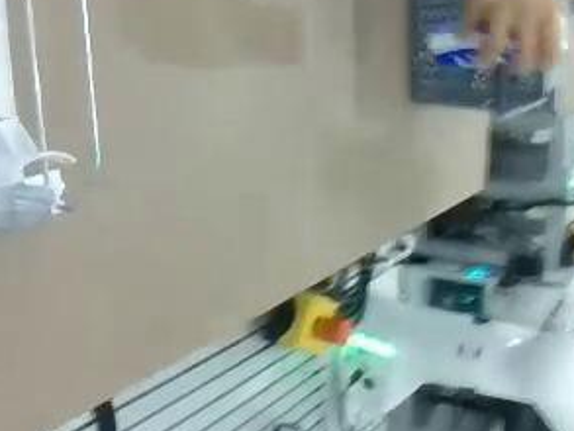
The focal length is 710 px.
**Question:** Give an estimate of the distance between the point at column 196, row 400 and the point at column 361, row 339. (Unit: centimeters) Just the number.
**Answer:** 33.7

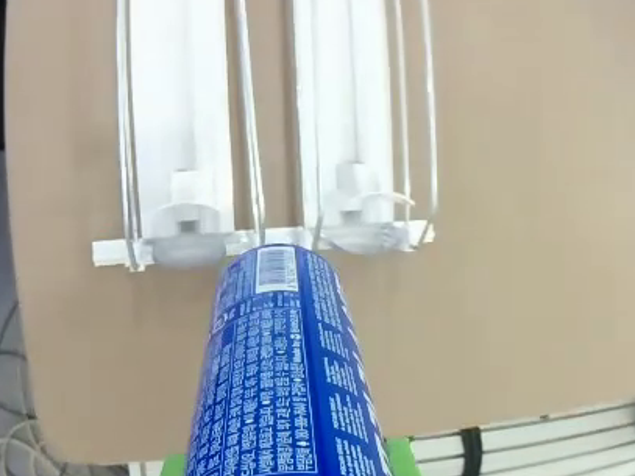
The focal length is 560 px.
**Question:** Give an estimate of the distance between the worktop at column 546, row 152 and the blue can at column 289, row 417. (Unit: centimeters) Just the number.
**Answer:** 39.9

